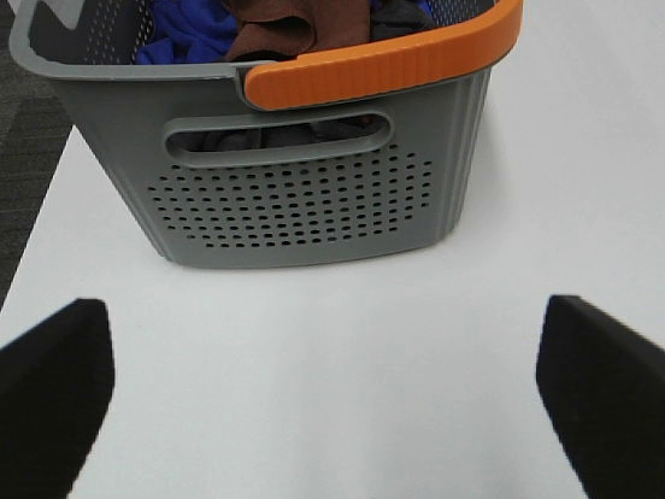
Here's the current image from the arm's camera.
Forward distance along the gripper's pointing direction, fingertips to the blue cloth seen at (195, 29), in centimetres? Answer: 39.0 centimetres
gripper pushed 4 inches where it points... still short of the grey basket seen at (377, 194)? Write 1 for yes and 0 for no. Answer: 1
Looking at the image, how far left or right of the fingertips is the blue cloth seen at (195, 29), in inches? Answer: left: 3.9 inches
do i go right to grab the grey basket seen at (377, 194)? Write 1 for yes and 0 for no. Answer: 1
